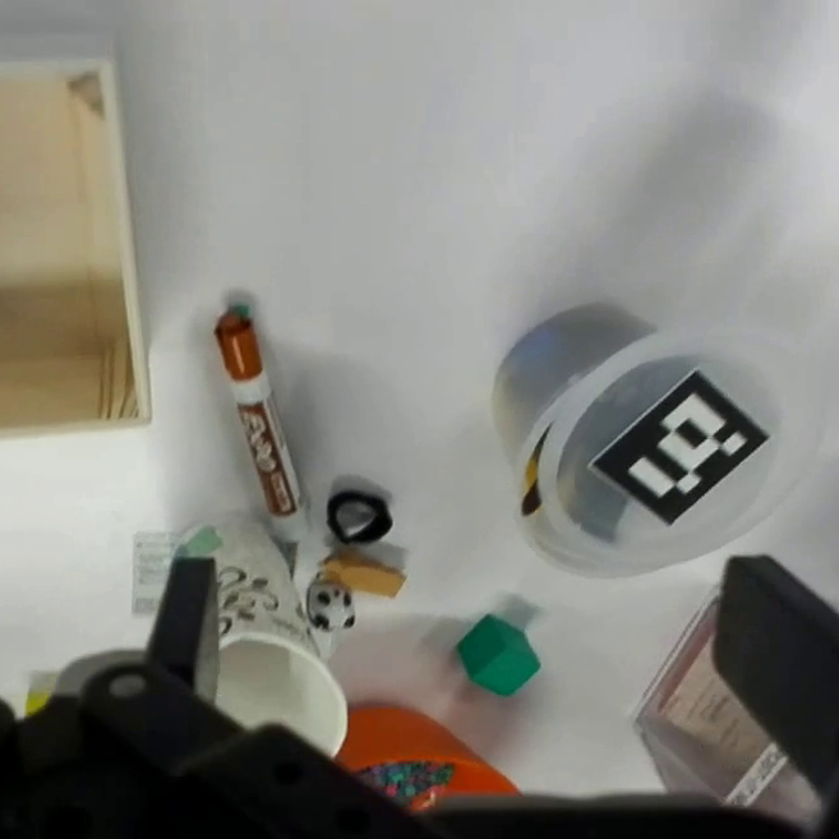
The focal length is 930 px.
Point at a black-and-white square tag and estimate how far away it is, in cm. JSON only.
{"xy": [690, 442], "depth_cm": 39.8}
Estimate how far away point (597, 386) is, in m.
0.369
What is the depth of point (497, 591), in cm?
52.8
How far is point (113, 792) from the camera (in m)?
0.112
